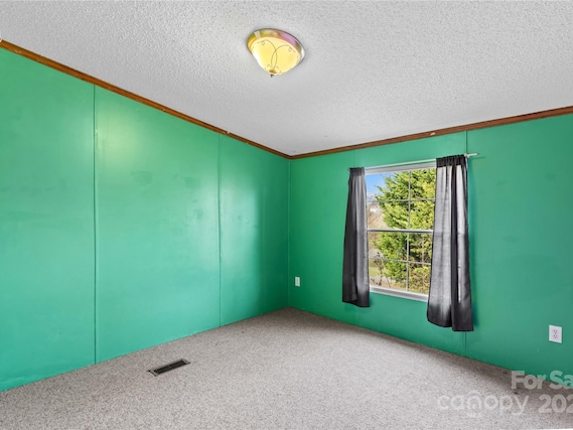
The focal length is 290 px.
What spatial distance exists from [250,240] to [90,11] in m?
2.66

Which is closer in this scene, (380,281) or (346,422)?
(346,422)

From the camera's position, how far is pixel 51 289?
87.1 inches

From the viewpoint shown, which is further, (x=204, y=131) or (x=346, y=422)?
(x=204, y=131)

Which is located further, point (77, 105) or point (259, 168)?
point (259, 168)

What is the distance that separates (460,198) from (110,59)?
3084mm

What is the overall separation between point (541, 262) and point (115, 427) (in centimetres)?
331

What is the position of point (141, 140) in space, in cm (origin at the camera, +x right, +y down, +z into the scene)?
(-135, -70, 272)

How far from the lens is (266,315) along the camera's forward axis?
3830mm

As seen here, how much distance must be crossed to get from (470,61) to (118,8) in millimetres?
2068

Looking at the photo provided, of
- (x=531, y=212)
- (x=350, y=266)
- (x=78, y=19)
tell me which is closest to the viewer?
(x=78, y=19)

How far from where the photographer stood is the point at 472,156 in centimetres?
267

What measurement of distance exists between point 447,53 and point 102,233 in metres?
2.87

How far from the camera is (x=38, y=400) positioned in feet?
6.42

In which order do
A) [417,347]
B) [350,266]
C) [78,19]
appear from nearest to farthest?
[78,19] → [417,347] → [350,266]

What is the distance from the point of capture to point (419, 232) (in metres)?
2.98

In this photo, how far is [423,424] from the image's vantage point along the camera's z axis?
1776 mm

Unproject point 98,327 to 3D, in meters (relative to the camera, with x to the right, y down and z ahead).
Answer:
(-1.58, 0.95, 2.45)

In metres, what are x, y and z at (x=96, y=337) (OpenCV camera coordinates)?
(-1.59, 1.03, 2.44)

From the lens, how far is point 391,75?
1.98 m

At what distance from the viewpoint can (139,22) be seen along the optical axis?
1.63 meters

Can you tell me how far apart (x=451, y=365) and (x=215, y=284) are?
2.50 m

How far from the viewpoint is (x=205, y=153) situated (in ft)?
10.6
